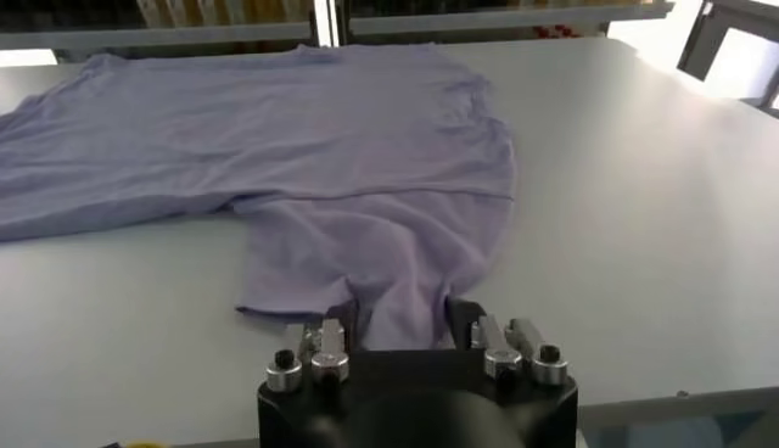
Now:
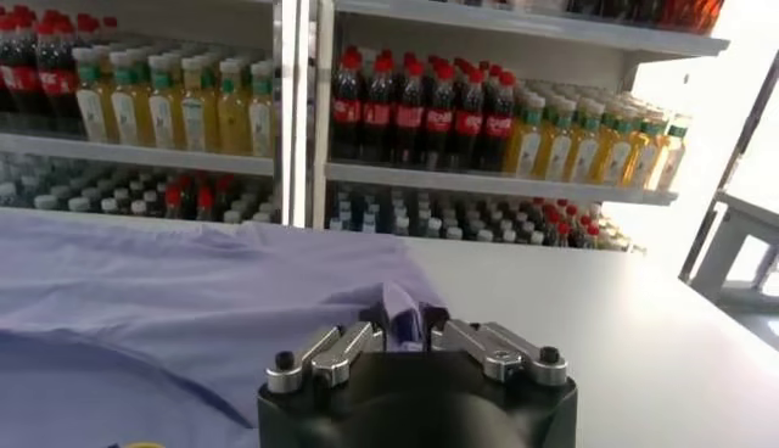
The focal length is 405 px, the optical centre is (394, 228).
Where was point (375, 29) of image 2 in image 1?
out of view
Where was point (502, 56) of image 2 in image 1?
out of view
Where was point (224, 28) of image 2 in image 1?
out of view
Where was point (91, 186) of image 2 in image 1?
out of view
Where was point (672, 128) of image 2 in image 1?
out of view
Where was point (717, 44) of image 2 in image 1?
out of view
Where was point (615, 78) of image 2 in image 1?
out of view
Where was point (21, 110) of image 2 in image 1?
out of view
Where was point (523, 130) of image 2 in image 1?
out of view
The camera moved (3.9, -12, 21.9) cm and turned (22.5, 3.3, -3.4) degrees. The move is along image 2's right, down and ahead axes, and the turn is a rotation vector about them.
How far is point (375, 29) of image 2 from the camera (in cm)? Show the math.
In image 1: out of view, so can't triangulate
Depth ≈ 113.2 cm
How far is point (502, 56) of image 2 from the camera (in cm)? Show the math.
In image 1: out of view, so can't triangulate
Depth ≈ 119.2 cm
